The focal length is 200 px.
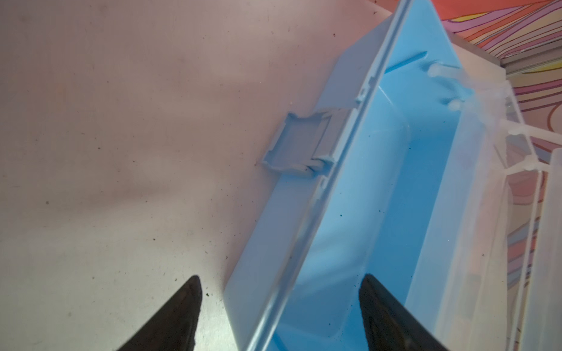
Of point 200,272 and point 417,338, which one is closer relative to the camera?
point 417,338

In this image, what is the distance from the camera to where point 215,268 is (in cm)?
15.2

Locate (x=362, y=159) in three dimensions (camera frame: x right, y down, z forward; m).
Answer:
(0.090, -0.017, 0.223)

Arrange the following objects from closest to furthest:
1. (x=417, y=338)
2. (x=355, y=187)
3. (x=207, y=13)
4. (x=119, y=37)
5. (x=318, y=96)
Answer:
(x=417, y=338) → (x=119, y=37) → (x=207, y=13) → (x=318, y=96) → (x=355, y=187)

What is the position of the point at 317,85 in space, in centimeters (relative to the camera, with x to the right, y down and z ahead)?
(3.5, -8.1, 19.3)

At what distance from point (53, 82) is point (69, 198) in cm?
6.0

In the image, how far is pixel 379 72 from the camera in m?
0.126

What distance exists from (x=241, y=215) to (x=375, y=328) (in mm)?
109

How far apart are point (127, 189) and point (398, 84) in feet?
0.847

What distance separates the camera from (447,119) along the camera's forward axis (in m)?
0.221

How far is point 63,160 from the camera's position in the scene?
0.367 ft

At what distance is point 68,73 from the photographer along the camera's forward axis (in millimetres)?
112

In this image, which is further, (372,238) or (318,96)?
(372,238)

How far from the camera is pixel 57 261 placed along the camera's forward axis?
0.366 ft

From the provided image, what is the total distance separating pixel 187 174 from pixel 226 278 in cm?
8.0

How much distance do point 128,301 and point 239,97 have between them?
0.149 meters

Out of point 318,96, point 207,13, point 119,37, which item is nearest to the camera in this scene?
point 119,37

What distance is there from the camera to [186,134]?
141 mm

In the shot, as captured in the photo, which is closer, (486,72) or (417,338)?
(417,338)

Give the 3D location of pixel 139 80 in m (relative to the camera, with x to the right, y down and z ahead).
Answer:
(-0.090, -0.056, 0.127)

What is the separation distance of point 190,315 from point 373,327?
2.97 inches

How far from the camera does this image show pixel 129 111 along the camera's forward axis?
0.412 feet

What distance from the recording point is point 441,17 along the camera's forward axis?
1.052 ft
